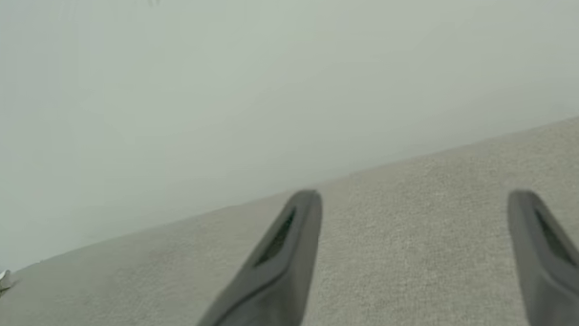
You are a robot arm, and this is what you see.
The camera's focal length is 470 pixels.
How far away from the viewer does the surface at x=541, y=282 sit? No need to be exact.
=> 7 centimetres.
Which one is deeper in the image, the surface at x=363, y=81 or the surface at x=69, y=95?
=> The surface at x=69, y=95.
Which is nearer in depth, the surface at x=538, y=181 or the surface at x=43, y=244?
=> The surface at x=538, y=181.
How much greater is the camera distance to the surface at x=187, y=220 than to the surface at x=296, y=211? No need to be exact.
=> 51 centimetres.
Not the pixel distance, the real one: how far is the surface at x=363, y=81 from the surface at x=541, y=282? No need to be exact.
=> 60 centimetres.
